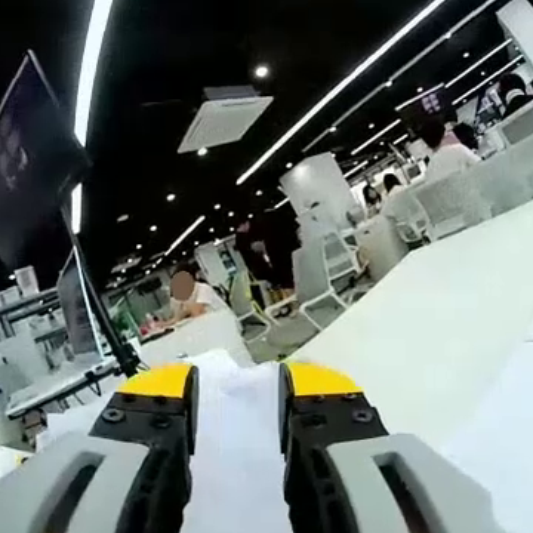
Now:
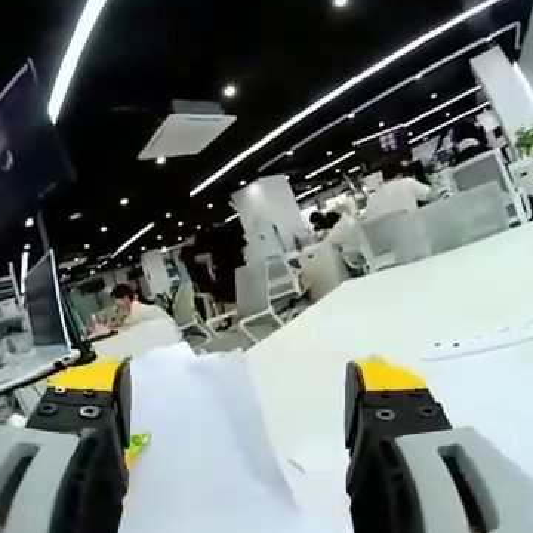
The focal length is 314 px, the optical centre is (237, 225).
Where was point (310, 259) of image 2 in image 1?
[365, 235]
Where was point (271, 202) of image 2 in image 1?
[320, 181]
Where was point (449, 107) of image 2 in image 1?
[483, 64]
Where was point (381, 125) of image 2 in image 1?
[419, 90]
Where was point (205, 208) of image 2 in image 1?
[254, 195]
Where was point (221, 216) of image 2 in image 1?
[271, 202]
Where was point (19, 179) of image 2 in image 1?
[37, 177]
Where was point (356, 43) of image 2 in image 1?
[380, 7]
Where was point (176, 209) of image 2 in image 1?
[225, 199]
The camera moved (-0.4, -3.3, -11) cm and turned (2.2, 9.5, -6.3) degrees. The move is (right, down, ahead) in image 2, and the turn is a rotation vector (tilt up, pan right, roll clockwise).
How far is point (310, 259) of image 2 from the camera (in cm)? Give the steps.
In image 1: (365, 235)
Lens distortion: too large to triangulate
Estimated depth: about 358.9 cm
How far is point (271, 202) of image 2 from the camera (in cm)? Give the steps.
In image 1: (320, 181)
Lens distortion: small
Corrected for the turn = (320, 181) rotated by (-2.2, -9.5, 6.3) degrees = (270, 201)
Parallax in x = 270 - 271 = -1 px, too small to triangulate
Estimated depth: about 509.1 cm
